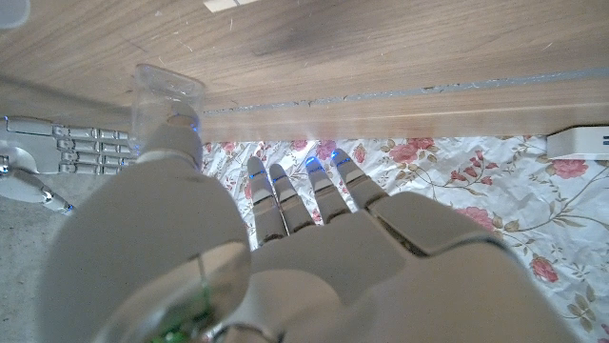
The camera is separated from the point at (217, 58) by 0.253 m.
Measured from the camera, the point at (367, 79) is 0.274 m away.
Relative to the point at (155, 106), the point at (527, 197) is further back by 0.138 m.
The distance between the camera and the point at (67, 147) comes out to 0.386 m.
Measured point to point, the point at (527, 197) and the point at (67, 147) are 0.893 m apart.
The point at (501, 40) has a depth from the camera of 0.191 m.
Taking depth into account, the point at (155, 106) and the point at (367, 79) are 0.291 m apart.
